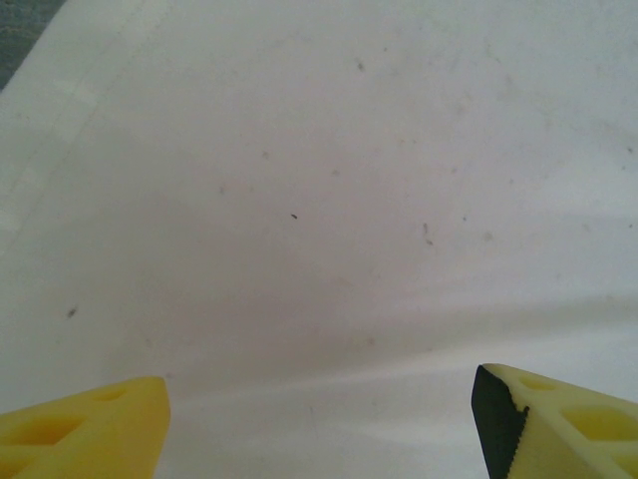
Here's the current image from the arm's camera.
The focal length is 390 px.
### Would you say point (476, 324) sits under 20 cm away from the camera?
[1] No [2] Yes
[2]

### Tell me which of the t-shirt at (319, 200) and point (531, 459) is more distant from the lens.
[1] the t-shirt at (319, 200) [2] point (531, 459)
[1]

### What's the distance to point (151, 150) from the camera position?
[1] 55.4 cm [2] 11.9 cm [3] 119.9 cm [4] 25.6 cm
[2]

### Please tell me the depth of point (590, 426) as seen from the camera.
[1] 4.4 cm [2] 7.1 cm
[2]

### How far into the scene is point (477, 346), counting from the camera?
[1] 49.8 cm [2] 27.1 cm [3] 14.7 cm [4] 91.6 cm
[3]

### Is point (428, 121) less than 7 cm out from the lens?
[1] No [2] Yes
[1]

